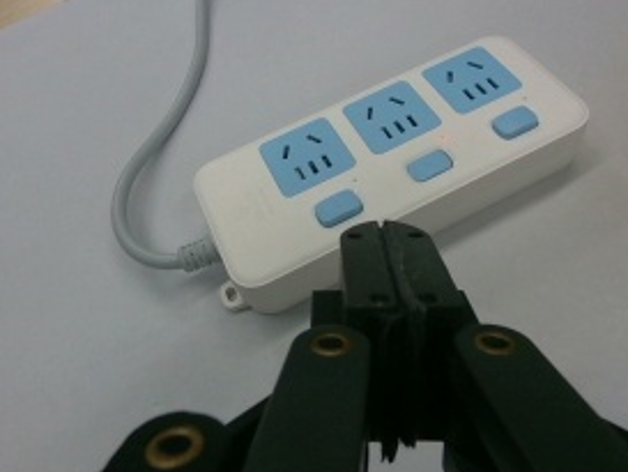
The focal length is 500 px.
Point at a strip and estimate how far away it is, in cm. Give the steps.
Position in the image: (394, 160)
Endpoints: (217, 248), (563, 87)
Span in the image = √((563 - 217)² + (248 - 87)²) = 382 px
Actual span ≈ 16.7 cm
Distance from the camera = focal length · actual span / span in the image = 500 · 16.7 / 382 = 21.9 cm
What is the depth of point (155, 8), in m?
0.349
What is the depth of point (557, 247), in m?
0.214
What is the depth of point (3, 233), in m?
0.257
